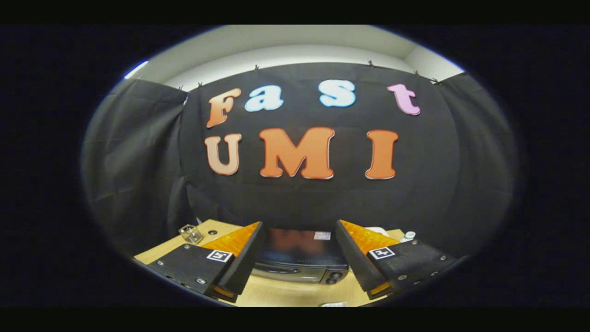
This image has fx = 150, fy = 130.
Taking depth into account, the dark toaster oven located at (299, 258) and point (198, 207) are 90.3 centimeters apart.
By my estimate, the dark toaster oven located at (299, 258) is 33.5 centimeters from the camera.
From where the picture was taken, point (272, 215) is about 75.8 centimeters away.
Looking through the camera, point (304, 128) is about 66.7 centimeters away.
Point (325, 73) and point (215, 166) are 86.2 centimeters apart.
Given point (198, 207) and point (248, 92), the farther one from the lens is point (198, 207).
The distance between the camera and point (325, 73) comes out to 61.4 centimeters.
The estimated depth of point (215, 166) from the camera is 80.3 centimeters.
